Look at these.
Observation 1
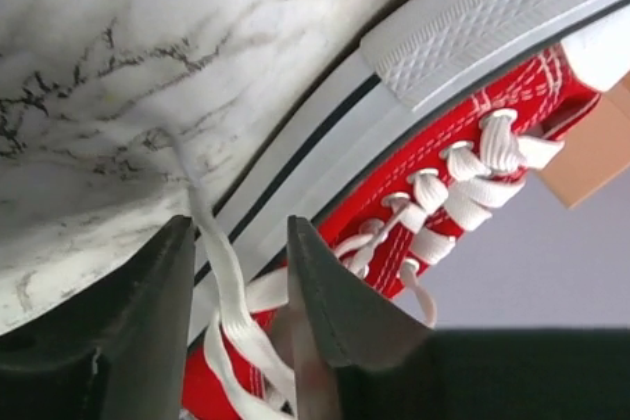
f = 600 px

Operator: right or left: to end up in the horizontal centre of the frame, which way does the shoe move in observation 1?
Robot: left
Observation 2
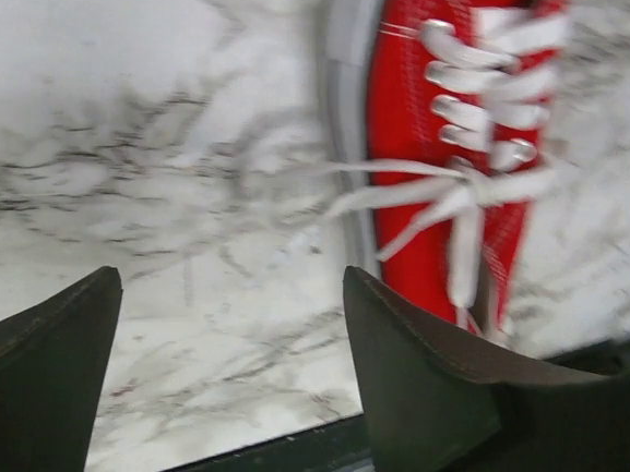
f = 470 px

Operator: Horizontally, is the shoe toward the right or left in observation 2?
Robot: right
